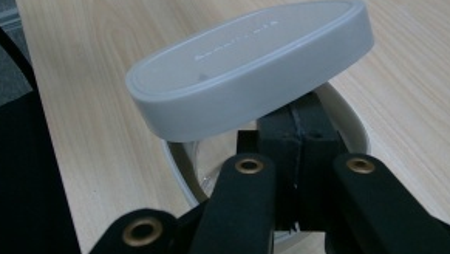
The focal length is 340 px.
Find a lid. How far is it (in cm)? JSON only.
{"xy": [231, 73], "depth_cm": 8.8}
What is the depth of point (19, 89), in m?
0.977
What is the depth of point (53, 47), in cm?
28.6
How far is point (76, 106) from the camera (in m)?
0.255
